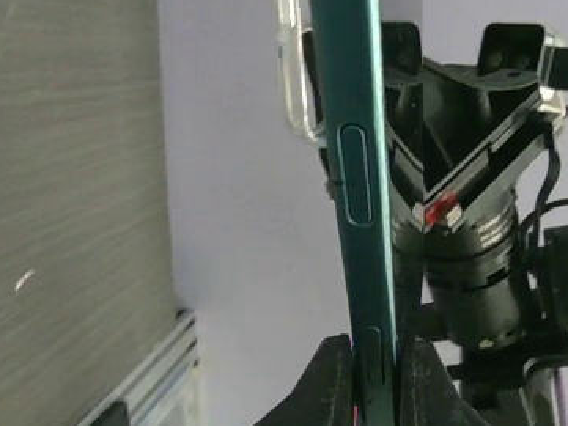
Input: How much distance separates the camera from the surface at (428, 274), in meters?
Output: Approximately 0.355 m.
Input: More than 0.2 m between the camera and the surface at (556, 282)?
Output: Yes.
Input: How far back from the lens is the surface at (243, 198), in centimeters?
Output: Approximately 84.7 cm.
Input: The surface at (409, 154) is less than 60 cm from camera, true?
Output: Yes.
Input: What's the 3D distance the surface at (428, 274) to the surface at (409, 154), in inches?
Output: Approximately 3.5 in.
